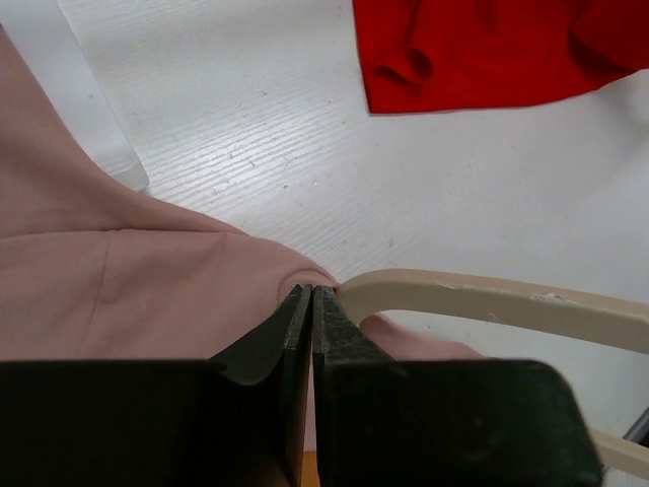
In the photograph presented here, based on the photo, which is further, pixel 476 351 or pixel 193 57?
pixel 476 351

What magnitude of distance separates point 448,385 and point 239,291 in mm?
193

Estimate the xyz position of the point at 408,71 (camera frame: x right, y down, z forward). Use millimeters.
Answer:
(58, -127, 282)

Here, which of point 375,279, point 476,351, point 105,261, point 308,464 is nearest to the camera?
point 375,279

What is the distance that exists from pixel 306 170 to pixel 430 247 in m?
0.104

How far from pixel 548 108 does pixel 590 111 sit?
0.054 meters

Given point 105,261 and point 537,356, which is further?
point 537,356

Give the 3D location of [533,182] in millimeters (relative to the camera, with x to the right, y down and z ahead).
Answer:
(173, -56, 330)

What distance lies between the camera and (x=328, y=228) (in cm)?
26.2

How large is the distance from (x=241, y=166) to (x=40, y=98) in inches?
4.15

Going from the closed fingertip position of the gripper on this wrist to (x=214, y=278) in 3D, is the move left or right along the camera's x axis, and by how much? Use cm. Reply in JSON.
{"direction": "left", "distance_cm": 5.5}

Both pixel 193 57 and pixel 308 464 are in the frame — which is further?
pixel 193 57

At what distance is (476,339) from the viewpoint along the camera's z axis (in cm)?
28.9

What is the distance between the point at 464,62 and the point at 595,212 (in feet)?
0.583

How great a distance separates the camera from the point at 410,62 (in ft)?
0.932

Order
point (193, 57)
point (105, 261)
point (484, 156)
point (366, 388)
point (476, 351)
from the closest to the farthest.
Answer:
point (366, 388), point (105, 261), point (193, 57), point (476, 351), point (484, 156)

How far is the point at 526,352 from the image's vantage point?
0.995 ft

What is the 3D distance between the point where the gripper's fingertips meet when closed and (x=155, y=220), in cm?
10.0

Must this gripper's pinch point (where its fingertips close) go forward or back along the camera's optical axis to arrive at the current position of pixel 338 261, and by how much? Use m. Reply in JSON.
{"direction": "forward", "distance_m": 0.112}

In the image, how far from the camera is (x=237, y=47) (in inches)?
10.18

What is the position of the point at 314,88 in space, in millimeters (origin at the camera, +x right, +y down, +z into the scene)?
(-9, -111, 273)

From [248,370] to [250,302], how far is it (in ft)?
0.487

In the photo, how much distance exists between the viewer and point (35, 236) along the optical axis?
7.40 inches

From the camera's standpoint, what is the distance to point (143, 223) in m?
0.199

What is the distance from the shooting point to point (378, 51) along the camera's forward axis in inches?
11.43

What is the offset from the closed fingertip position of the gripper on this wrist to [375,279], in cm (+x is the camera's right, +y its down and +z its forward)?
(2.4, -0.5, 0.1)

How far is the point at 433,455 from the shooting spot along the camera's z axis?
0.096 feet
